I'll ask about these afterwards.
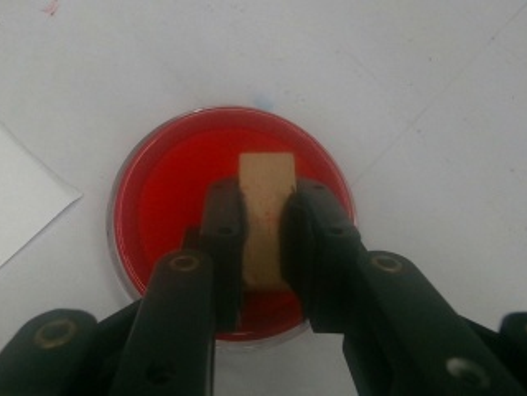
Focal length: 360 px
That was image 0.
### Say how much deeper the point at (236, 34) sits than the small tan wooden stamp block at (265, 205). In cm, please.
6.0 cm.

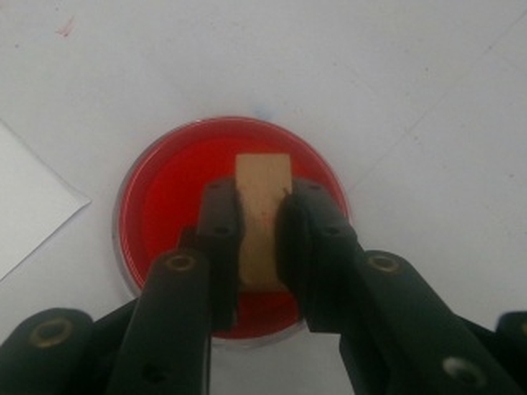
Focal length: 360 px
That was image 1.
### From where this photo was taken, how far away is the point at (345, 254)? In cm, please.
7.6 cm.

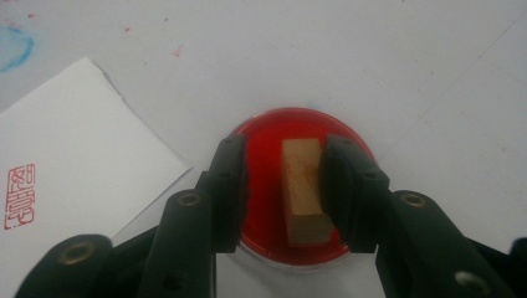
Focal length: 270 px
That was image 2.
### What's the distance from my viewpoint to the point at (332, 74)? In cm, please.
17.1 cm.

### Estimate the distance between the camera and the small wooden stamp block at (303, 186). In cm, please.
9.3 cm.

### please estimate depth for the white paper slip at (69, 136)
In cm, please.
14.8 cm.

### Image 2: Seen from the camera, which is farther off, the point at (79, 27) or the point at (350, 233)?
The point at (79, 27).

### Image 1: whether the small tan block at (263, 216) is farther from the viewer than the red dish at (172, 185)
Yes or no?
No.

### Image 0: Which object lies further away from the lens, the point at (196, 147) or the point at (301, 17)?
The point at (301, 17).

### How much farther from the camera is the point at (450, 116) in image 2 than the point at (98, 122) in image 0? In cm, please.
3.1 cm.

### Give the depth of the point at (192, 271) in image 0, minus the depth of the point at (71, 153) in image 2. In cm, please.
-7.5 cm.

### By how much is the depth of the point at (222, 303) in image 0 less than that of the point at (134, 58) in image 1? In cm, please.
7.6 cm.

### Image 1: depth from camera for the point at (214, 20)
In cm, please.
16.6 cm.

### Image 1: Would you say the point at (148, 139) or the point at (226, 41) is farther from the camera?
The point at (226, 41).

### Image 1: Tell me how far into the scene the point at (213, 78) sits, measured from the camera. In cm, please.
15.4 cm.

